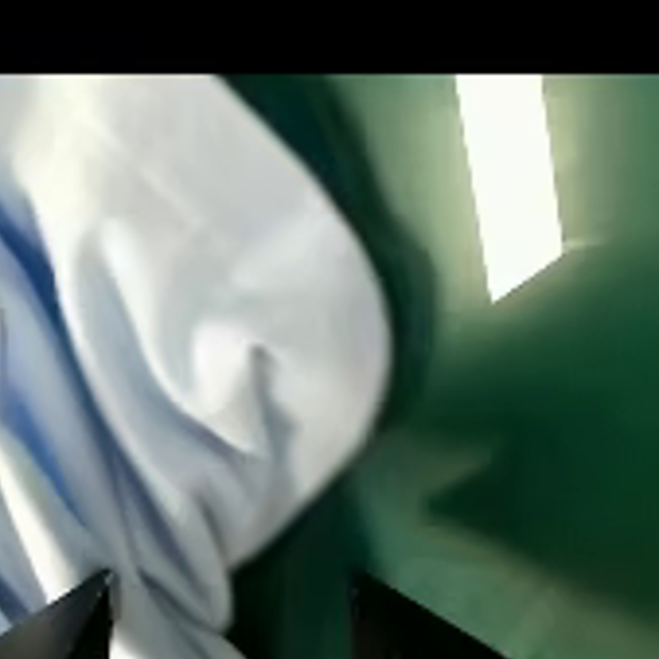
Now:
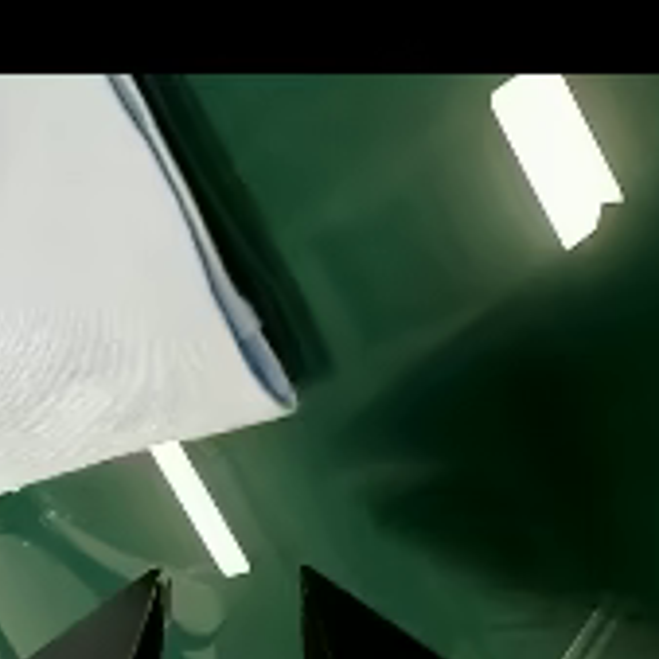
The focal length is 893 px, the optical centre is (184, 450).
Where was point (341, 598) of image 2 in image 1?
on the gripper
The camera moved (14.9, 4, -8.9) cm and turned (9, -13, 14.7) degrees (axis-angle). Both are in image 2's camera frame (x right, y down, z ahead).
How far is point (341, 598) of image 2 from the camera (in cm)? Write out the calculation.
Same point in image 1: it moves with the camera, so can't triangulate
Estimated depth ~ 17.4 cm
